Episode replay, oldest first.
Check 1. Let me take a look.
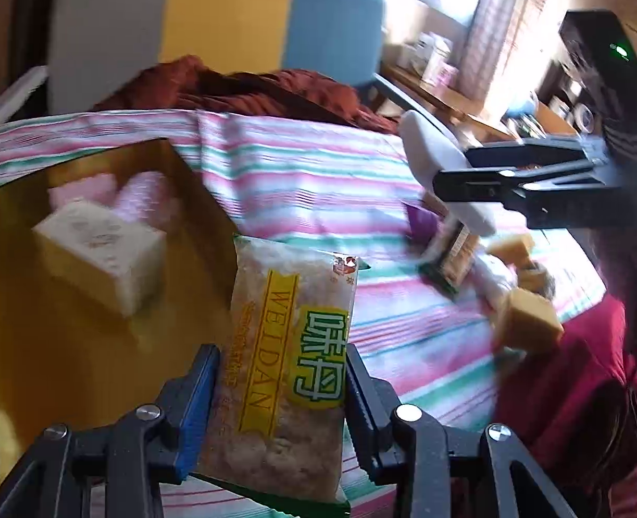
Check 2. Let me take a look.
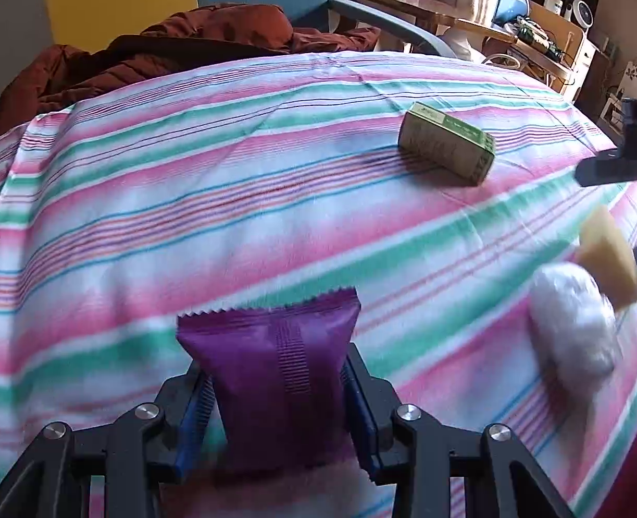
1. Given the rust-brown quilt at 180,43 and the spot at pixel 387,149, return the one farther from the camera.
the rust-brown quilt at 180,43
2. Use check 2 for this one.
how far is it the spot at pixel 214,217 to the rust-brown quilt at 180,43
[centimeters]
34.1cm
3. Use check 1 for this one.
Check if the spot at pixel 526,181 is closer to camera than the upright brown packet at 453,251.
yes
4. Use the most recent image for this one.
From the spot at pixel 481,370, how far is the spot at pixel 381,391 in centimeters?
7.3cm
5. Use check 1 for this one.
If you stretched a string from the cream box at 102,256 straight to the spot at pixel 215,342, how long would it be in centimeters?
10.3cm
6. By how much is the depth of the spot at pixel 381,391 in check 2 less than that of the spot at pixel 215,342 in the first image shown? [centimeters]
13.3cm
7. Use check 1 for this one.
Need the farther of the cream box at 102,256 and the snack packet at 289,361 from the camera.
the cream box
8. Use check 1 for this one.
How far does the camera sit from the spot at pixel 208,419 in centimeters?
8.8cm
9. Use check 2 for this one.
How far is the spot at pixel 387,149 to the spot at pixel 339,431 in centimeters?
19.4cm
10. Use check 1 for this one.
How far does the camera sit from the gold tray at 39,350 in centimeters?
16.4cm
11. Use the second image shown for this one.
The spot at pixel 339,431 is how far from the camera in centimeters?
9.3cm
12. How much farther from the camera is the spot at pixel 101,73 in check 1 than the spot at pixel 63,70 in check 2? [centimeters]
37.1cm
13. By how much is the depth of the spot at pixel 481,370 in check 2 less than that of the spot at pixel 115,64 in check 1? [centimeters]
55.5cm
